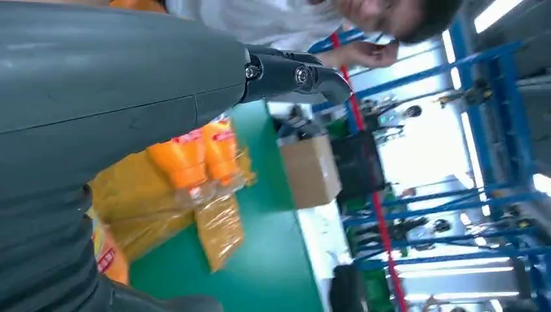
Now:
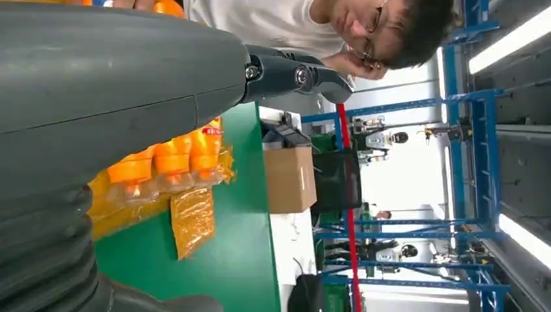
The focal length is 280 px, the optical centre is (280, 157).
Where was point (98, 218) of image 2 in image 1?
[125, 243]
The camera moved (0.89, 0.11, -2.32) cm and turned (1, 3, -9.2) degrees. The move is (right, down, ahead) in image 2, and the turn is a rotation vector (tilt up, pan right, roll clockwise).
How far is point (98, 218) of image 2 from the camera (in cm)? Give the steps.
Same point in image 1: (125, 243)
Lens distortion: small
Corrected for the turn = (125, 243) rotated by (-1, -3, 9.2) degrees = (92, 223)
Disparity in x = 92 - 98 = -6 px, too small to triangulate
Depth ≈ 35.2 cm
